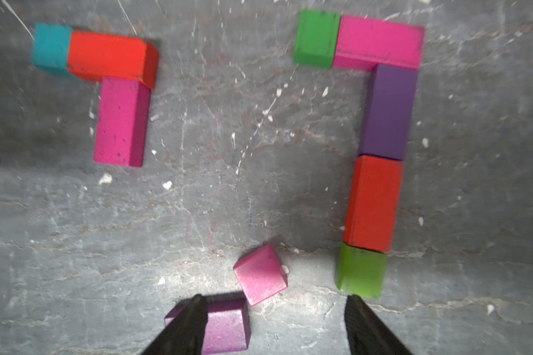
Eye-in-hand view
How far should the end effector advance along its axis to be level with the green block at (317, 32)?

about 11.2 centimeters

